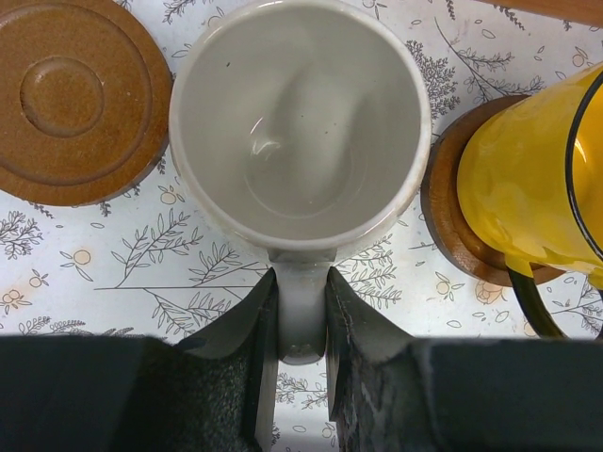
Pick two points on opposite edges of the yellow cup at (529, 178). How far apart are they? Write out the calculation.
True size ≈ 10.3 cm
Opposite edges: (529, 97), (529, 321)
Size in pixels = 321 - 97 = 224 px
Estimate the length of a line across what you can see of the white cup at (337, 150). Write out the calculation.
True size ≈ 7.3 cm
Opposite edges: (214, 219), (428, 101)
Size in pixels = √((428 - 214)² + (219 - 101)²) = 244 px
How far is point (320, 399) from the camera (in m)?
0.213
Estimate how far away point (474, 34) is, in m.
0.211
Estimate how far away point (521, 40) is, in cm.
21.4
